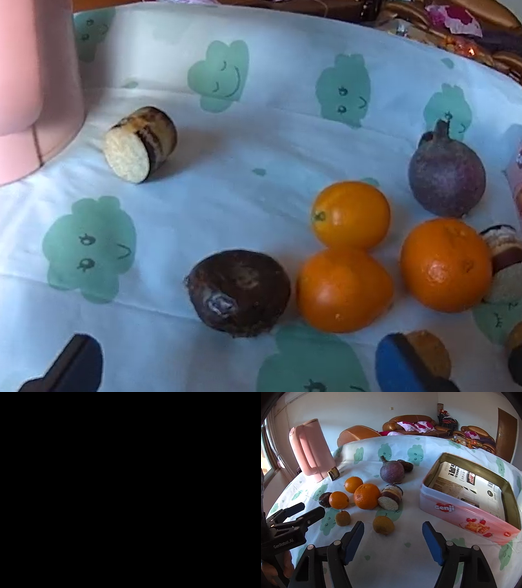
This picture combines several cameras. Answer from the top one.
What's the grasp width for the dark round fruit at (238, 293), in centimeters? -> Looks like 3.7 centimeters.
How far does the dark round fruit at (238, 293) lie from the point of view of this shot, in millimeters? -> It's 137 millimeters away.
